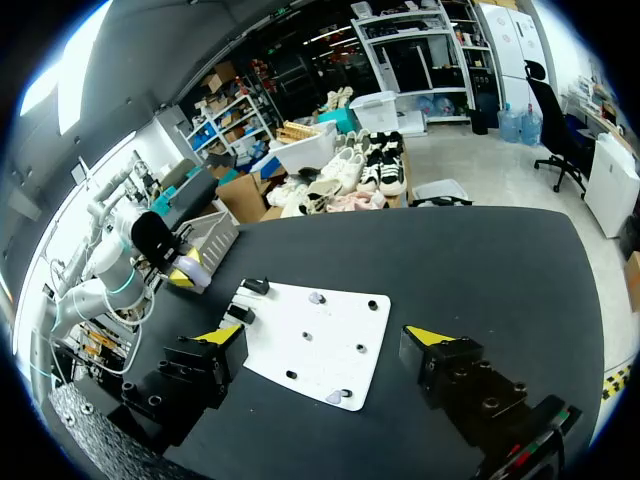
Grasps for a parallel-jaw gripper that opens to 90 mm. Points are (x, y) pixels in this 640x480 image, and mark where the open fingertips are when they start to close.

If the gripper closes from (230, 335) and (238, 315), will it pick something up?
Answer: No

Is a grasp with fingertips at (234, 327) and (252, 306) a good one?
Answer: Yes

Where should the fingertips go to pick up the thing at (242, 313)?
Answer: [[237, 332], [252, 302]]

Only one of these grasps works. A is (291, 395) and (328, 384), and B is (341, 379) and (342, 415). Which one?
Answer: B

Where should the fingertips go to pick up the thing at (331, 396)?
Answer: [[338, 412], [342, 382]]

